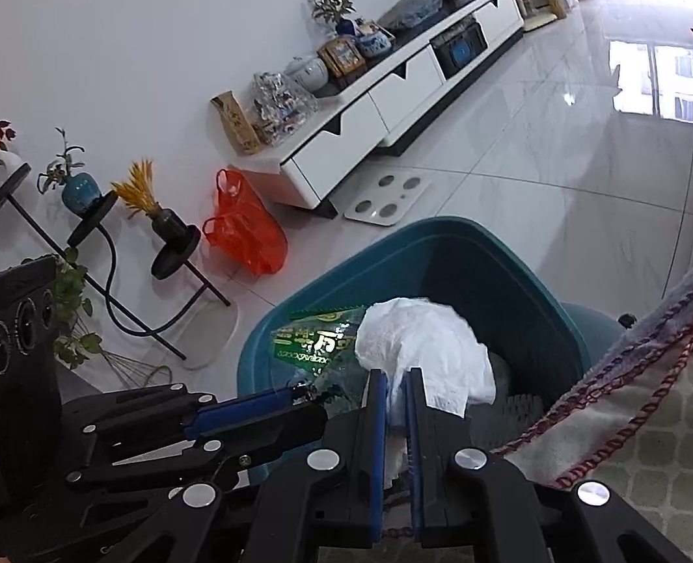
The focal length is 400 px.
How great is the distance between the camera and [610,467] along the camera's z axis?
0.268 ft

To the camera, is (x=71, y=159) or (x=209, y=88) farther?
(x=209, y=88)

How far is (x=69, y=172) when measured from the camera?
1028mm

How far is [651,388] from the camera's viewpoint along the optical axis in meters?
0.08

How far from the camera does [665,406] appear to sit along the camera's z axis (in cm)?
7.7

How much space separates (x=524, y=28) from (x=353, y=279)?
8.885 ft

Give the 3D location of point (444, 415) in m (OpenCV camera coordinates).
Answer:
(0.023, 0.033, 0.092)

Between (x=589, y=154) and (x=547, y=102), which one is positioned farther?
(x=547, y=102)

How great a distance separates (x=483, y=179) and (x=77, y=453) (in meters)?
1.42

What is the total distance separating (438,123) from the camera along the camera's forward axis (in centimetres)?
174.9

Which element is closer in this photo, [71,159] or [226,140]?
[71,159]

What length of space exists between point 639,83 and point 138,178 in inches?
81.78

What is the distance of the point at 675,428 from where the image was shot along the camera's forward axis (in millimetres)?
73

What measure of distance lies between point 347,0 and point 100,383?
2.02 m

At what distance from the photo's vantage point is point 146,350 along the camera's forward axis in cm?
149.5

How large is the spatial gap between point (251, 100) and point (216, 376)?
110.6cm

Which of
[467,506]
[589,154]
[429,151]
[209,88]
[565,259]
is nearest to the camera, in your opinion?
[467,506]

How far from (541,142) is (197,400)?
4.973 ft

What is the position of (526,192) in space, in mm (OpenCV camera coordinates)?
(584, -296, 1198)

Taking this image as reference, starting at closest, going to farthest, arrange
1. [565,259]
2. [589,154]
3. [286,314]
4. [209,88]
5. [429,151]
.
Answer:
[286,314] → [565,259] → [589,154] → [209,88] → [429,151]

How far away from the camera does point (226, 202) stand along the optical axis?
4.907ft

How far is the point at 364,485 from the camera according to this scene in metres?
0.07

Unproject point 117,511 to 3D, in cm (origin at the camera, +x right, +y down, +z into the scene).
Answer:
(-7.7, 7.3, 9.8)
